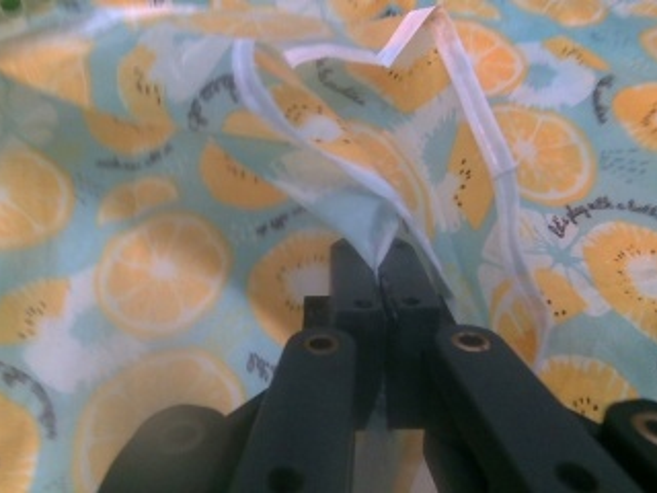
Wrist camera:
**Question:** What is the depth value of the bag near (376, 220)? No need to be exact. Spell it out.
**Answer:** Twelve centimetres.

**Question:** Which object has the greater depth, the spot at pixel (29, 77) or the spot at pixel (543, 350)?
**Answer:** The spot at pixel (29, 77).

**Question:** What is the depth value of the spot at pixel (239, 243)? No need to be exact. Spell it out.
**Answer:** Fifteen centimetres.

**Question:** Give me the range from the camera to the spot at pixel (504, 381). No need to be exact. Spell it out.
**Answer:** Six centimetres.

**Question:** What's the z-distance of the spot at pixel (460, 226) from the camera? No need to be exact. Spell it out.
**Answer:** Fifteen centimetres.

